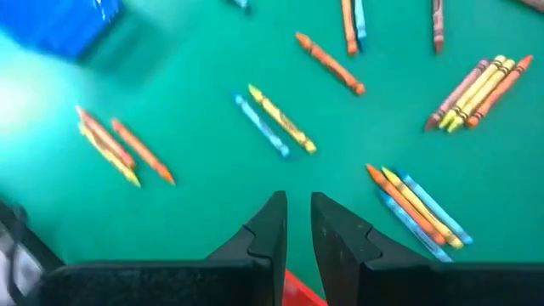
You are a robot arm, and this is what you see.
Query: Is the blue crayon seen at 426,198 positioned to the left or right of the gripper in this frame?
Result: right
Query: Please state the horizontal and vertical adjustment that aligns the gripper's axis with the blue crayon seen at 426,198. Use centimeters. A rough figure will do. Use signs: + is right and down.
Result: (13, 7)
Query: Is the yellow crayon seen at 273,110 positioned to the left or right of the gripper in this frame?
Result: left
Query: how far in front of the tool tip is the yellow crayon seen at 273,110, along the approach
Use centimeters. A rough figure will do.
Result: 18
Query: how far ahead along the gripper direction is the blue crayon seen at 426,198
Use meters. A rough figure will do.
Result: 0.12
